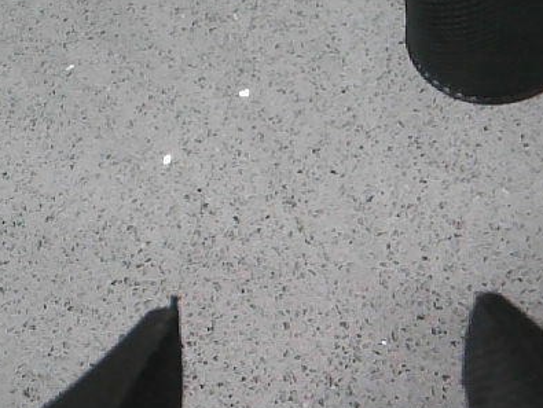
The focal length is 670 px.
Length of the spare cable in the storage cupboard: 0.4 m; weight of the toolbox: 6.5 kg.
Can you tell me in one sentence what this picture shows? A pale grey speckled surface is seen from above, with part of a dark, rounded object at the top right and blurry dark gripper fingers at the bottom corners.
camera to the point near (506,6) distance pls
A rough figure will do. The point near (506,6) appears at a camera distance of 9 inches.
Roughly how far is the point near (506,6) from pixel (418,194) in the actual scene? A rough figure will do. A straight line from the point near (506,6) to pixel (418,194) would be 4 inches long.
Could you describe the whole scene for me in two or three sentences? Most of the view is a light grey surface covered in small dark flecks, with a few bright white spots. A dark object with a curved lower edge is partly visible in the upper right corner. Two dark, out-of-focus gripper fingers reach in from the bottom left and bottom right.
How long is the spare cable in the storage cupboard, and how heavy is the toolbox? The spare cable is 0.4 m long and the toolbox weighs 6.5 kg.
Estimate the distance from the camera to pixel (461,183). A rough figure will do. Judging by eye, pixel (461,183) is 11 inches from the camera.
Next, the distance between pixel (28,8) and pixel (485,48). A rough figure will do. The distance from pixel (28,8) to pixel (485,48) is 10 inches.
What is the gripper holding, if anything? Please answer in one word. Nothing
